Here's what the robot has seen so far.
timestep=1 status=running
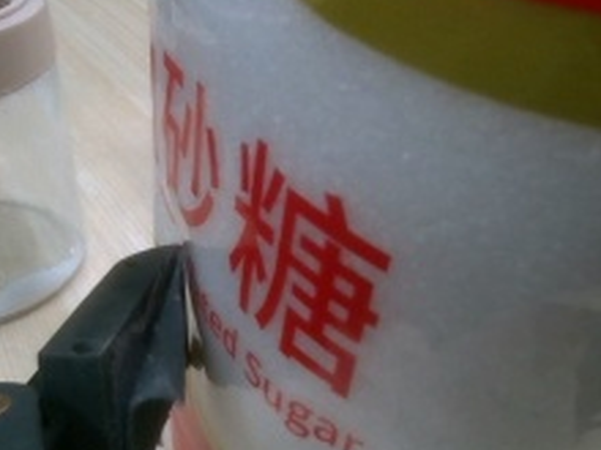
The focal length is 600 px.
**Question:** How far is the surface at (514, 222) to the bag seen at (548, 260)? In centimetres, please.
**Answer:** 0.3 centimetres.

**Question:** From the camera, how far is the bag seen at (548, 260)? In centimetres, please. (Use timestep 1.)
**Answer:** 3.8 centimetres.

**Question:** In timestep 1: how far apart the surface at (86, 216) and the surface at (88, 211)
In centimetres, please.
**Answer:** 0.4 centimetres.

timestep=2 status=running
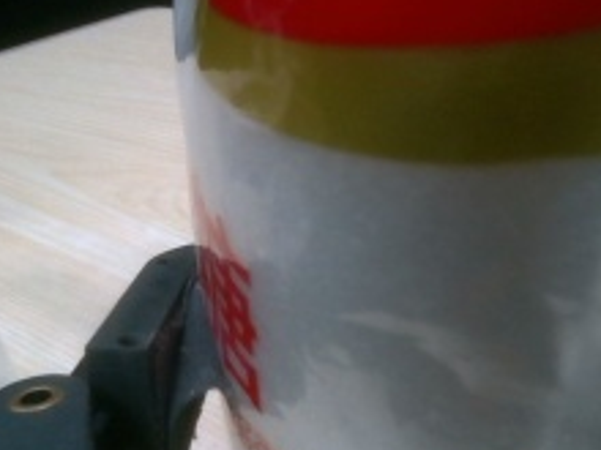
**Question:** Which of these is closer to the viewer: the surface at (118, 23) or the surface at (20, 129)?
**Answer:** The surface at (20, 129).

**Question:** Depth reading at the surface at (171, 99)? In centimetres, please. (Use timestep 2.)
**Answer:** 44.5 centimetres.

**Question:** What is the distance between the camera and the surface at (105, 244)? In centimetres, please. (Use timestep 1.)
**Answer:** 23.0 centimetres.

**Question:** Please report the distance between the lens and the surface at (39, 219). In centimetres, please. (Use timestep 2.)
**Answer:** 30.7 centimetres.

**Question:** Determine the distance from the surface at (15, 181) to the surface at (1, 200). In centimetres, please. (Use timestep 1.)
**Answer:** 0.7 centimetres.

